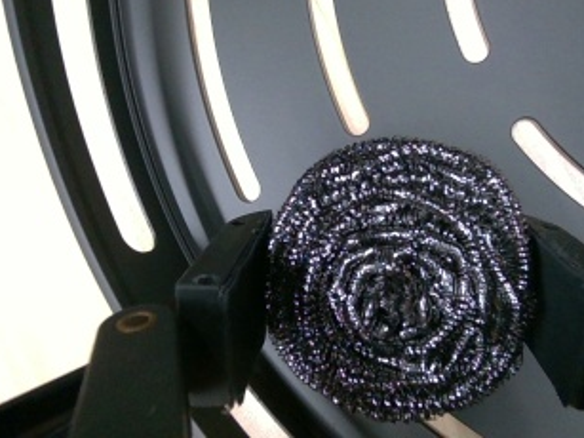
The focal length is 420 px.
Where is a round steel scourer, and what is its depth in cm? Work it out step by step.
Location: (400, 294)
Endpoints: (271, 279), (527, 279)
Size in the image = 527 - 271 = 256 px
Physical size: about 4.6 cm
Distance = focal length * physical size / size in the image = 420 * 4.6 / 256 = 7.5 cm
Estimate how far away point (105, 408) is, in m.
0.045
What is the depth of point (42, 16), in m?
0.107
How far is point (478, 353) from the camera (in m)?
0.071
